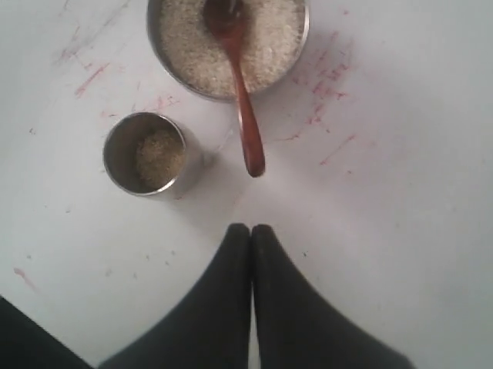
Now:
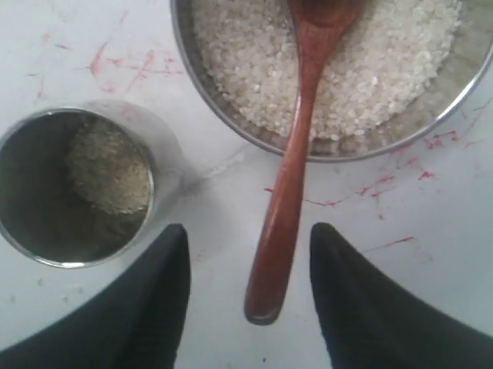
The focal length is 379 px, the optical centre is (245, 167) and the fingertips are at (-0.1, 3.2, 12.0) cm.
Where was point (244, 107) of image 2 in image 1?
[212, 91]
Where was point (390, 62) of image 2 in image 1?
[273, 38]
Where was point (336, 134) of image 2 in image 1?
[265, 84]
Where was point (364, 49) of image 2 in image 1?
[259, 39]
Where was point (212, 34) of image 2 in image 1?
[181, 64]
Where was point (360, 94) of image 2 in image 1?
[267, 60]
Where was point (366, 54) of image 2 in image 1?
[261, 41]
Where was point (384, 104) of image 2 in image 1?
[281, 60]
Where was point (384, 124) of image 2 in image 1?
[286, 69]
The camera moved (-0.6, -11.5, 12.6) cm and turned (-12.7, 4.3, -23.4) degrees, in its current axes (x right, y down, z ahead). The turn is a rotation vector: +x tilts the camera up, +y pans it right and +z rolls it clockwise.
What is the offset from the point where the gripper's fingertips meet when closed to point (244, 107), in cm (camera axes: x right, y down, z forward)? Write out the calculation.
Match in image 1: (212, 91)
Lens distortion: small
Corrected for the turn = (212, 91) rotated by (12.7, -4.3, 23.4) degrees = (234, -14)
Disparity in y = -14 - 107 = -121 px
Pixels from centre = -14 - 167 = -181 px
Depth = (focal length * move down - pixels from centre * move ahead) / disparity = (379 * (-11.5) - (-181) * 12.6) / (-121) = (-4358.5 - (-2280.6)) / (-121) = -2077.9 / (-121) = 17.2 cm
Right of the camera = (x - centre x) * depth / focal length = (244 - 245) * 17.2 / 379 = 0.0 cm
Down from the camera = (y - centre y) * depth / focal length = (107 - 167) * 17.2 / 379 = -2.7 cm
From the fingertips = (right, down, depth) - fingertips = (0.0, -2.7, 17.2) - (-0.1, 3.2, 12.0) = (0.1, -5.9, 5.2) cm
Between the fingers? no
